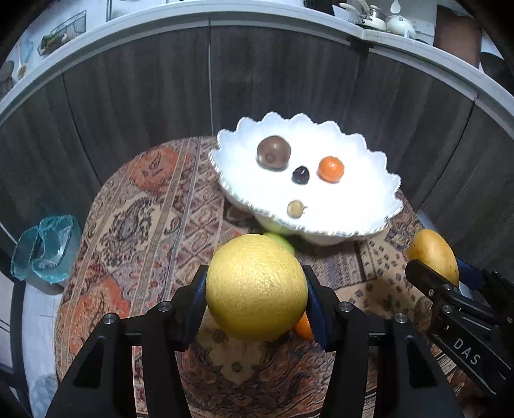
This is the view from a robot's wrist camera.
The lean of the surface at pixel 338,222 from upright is 79°.
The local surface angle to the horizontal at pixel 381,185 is 58°.
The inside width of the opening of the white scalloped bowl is 11 inches.
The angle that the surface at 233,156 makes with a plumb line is 37°.
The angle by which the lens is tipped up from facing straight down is 43°.
